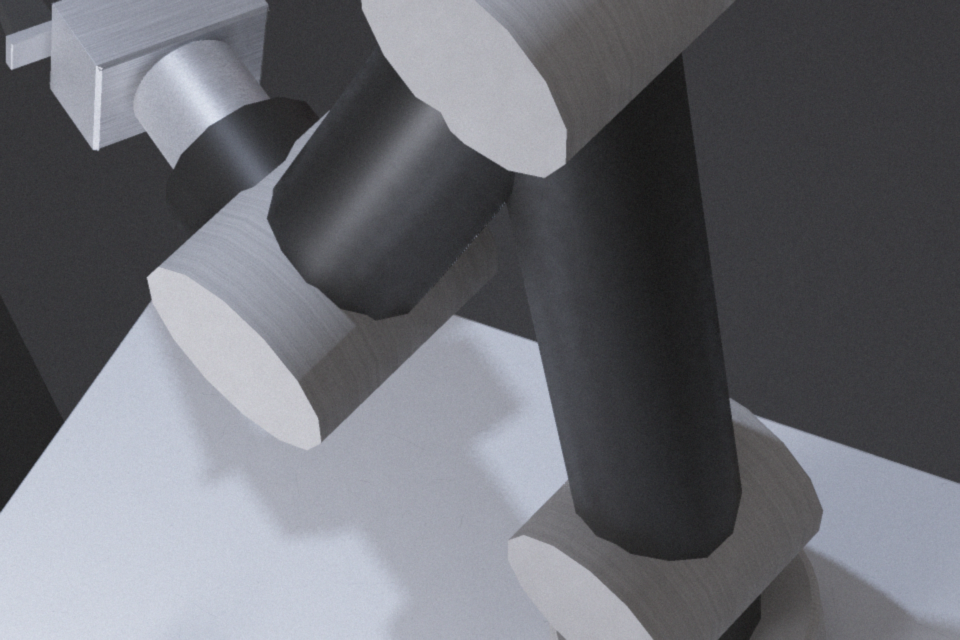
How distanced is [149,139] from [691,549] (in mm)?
1641

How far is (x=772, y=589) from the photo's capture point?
1.481 metres

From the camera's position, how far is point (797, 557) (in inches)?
58.63

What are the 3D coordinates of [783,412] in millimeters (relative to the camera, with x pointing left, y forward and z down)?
(-261, 2606, 80)

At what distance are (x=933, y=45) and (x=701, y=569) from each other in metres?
1.523

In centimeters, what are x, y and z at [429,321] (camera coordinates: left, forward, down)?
(2.1, 128.3, 0.1)

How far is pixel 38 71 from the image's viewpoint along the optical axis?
3.023 meters

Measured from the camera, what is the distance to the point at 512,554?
4.696ft

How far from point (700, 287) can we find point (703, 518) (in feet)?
0.516

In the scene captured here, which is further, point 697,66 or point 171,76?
point 697,66

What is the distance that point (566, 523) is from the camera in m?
1.391

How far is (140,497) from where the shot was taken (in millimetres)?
1630

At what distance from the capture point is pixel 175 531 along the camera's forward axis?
161.2 cm

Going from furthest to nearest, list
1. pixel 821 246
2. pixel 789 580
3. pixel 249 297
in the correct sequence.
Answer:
1. pixel 821 246
2. pixel 789 580
3. pixel 249 297

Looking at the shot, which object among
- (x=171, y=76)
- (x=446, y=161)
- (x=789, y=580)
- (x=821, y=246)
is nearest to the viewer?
(x=446, y=161)

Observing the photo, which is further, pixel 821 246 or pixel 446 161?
pixel 821 246

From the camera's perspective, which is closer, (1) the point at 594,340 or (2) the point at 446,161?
(2) the point at 446,161

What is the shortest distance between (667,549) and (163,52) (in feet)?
1.040

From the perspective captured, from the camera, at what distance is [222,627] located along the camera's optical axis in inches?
61.78

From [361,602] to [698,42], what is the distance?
4.623 feet

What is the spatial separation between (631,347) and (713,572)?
0.614 feet

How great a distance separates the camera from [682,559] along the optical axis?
4.529 feet

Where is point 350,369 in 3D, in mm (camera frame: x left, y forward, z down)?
(54, 1255, 21)
